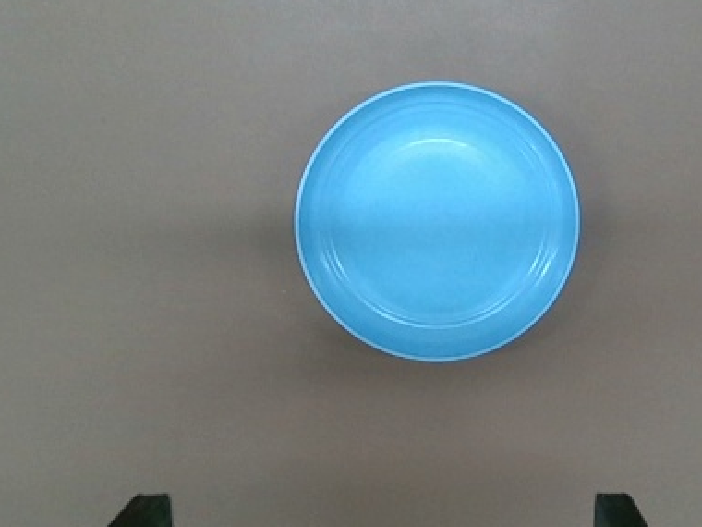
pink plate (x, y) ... not in view
pixel of the blue plate ... [438, 222]
